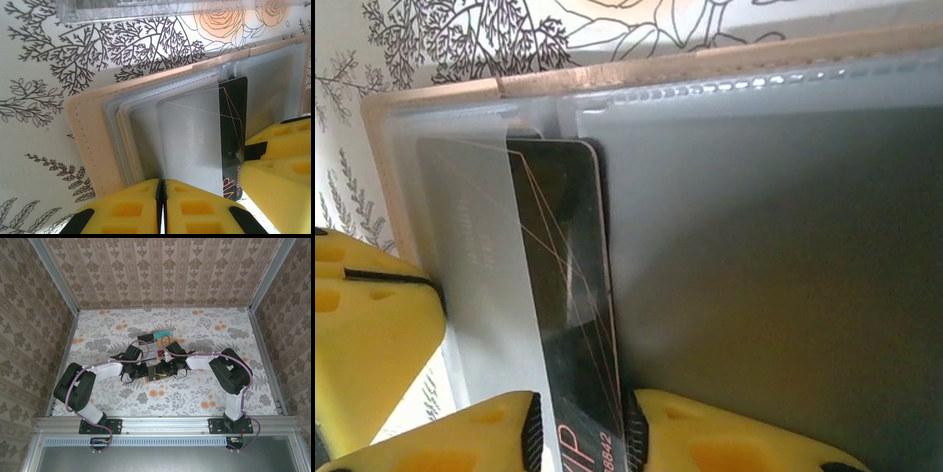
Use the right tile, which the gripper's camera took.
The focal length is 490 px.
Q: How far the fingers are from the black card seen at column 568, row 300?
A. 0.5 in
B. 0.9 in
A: B. 0.9 in
